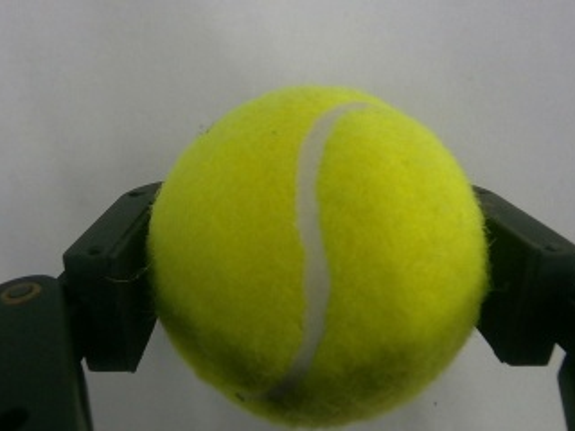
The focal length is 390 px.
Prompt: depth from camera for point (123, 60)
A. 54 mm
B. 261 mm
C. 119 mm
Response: C

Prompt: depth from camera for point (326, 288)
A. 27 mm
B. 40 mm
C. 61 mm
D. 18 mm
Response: C

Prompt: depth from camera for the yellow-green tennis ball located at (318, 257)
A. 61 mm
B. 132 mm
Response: A

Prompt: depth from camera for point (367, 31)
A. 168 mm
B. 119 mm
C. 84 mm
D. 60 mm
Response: B

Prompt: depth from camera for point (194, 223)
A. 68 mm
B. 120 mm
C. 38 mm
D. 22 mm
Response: A

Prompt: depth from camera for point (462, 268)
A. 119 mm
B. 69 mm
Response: B

